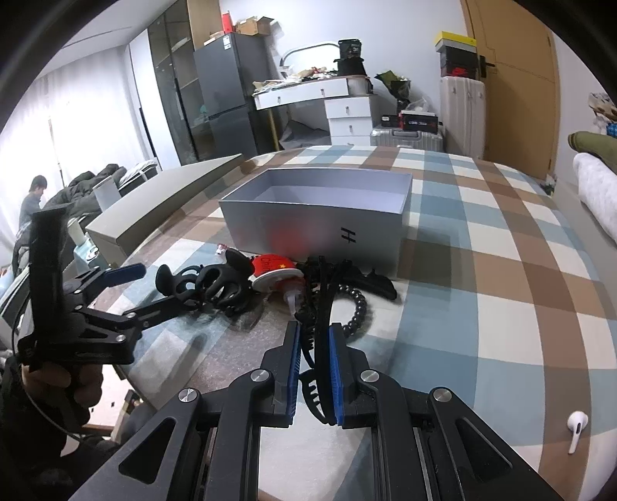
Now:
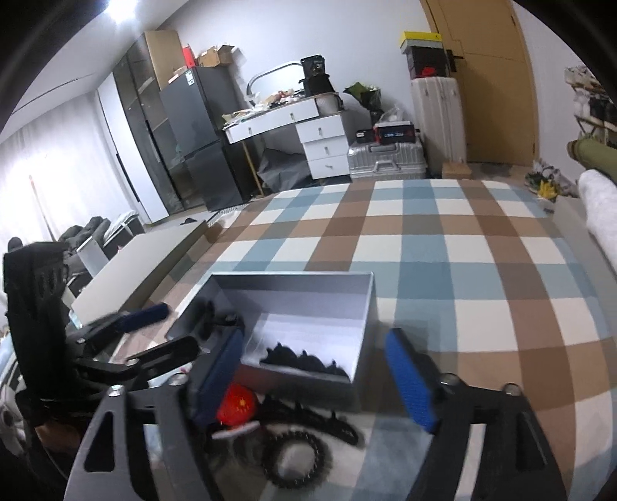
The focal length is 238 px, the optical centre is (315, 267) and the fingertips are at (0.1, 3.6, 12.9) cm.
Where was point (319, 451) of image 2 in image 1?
[361, 301]
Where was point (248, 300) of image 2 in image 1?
[293, 195]
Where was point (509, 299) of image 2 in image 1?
[511, 230]
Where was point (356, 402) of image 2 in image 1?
[394, 267]
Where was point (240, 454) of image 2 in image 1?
[281, 303]
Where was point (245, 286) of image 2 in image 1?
[293, 183]
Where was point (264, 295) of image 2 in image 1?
[309, 190]
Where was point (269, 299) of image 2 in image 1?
[314, 194]
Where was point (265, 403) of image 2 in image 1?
[306, 264]
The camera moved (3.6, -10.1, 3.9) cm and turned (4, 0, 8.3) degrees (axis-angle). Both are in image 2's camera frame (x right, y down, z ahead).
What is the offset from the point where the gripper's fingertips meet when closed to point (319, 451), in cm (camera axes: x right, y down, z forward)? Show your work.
Match in image 1: (361, 301)
Lens distortion: too large to triangulate
Estimated depth: about 13.5 cm
Right of the camera: about 0.3 cm
Down from the camera: about 13.4 cm
From the fingertips = (right, down, depth) - fingertips = (0.3, 13.4, 13.5) - (0.1, 3.6, 12.9) = (0.2, 9.8, 0.6) cm
Between the fingers? no
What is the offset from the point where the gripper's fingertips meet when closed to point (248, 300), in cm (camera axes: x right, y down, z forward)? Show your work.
Match in image 1: (293, 195)
Lens distortion: small
Corrected for the turn = (293, 195) rotated by (-4, 0, -8.3) degrees = (285, 217)
Shift in y = 217 - 300 = -83 px
Pixels from centre = 217 - 267 = -50 px
Depth = (focal length * move down - pixels from centre * move ahead) / shift = (238 * (-10.1) - (-50) * 3.9) / (-83) = (-2403.8 - (-195)) / (-83) = -2208.8 / (-83) = 26.6 cm
Right of the camera = (x - centre x) * depth / focal length = (248 - 315) * 26.6 / 238 = -7.5 cm
Down from the camera = (y - centre y) * depth / focal length = (300 - 267) * 26.6 / 238 = 3.7 cm
From the fingertips = (right, down, depth) - fingertips = (-7.5, 3.7, 26.6) - (0.1, 3.6, 12.9) = (-7.6, 0.1, 13.7) cm
Between the fingers? no
